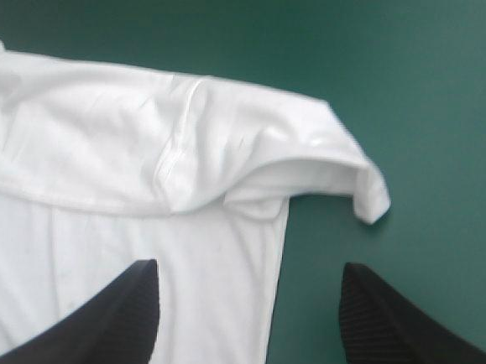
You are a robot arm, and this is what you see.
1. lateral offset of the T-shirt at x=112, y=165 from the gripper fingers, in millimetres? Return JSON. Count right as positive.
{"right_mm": -109}
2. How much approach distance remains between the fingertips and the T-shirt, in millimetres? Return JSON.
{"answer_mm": 215}
